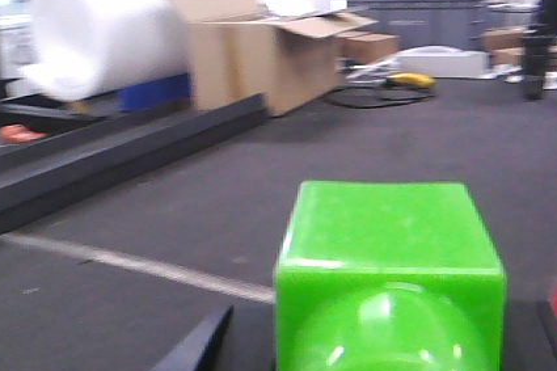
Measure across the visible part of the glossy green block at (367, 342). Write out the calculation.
Physical size ≈ 3.3 cm
Opposite edges: (275, 342), (501, 342)
Apparent size = 501 - 275 = 226 px
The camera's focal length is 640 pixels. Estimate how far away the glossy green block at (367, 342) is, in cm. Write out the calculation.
Distance from the camera = focal length · physical size / apparent size = 640 · 3.3 / 226 = 9.3 cm
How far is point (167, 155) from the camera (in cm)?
108.7
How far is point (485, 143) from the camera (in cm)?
114.9
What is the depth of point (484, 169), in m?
1.07
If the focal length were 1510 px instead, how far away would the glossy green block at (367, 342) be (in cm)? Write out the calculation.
Distance from the camera = focal length · physical size / apparent size = 1510 · 3.3 / 226 = 22.0 cm
